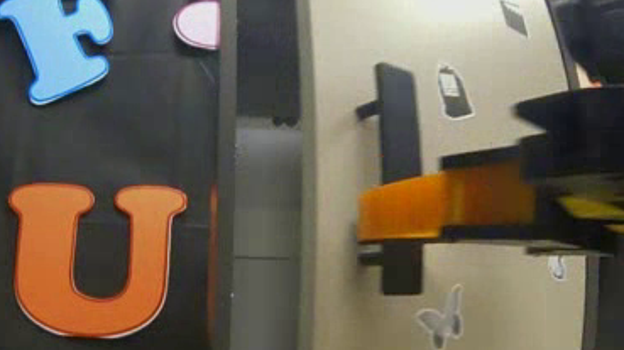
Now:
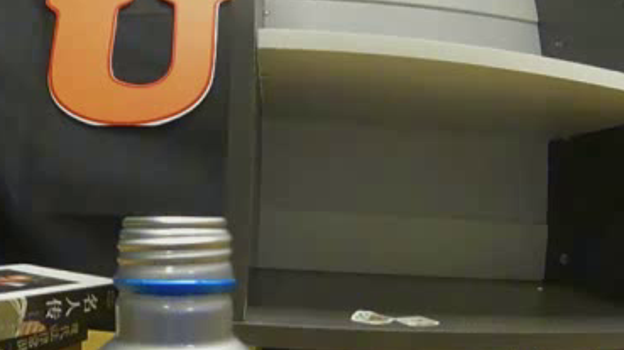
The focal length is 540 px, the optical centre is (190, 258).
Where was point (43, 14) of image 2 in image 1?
[6, 214]
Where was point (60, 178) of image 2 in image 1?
out of view
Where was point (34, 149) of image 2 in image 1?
out of view
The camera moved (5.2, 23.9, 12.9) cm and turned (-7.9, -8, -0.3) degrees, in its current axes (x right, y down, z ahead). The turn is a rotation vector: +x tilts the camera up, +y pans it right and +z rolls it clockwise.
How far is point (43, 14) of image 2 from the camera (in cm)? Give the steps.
Same point in image 1: (6, 214)
Lens distortion: too large to triangulate
Estimated depth ≈ 78.0 cm
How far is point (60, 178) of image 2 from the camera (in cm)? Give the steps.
Same point in image 1: out of view, so can't triangulate
Estimated depth ≈ 76.8 cm
